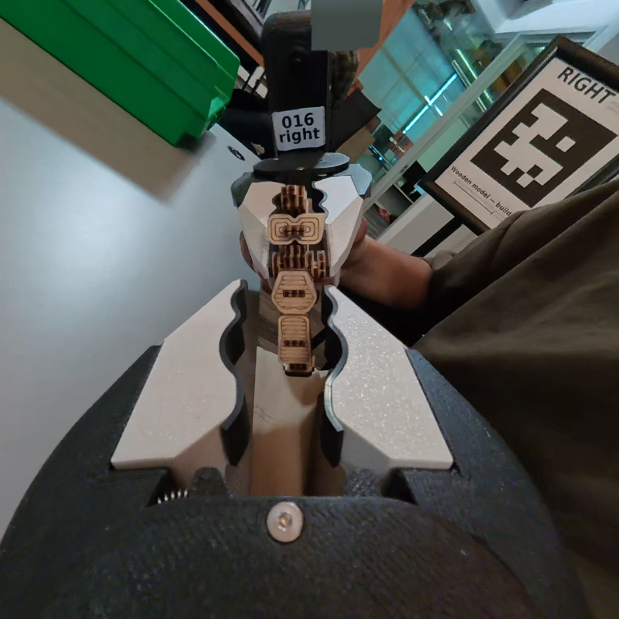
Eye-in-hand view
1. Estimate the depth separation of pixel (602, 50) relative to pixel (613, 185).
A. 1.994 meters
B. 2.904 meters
A
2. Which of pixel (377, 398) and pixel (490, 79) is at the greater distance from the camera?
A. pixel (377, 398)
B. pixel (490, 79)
B
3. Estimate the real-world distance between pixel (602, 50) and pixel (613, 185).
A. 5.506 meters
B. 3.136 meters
B
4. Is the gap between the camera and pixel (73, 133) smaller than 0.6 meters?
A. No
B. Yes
B
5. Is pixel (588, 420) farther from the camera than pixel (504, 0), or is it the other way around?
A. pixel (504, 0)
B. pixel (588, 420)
A
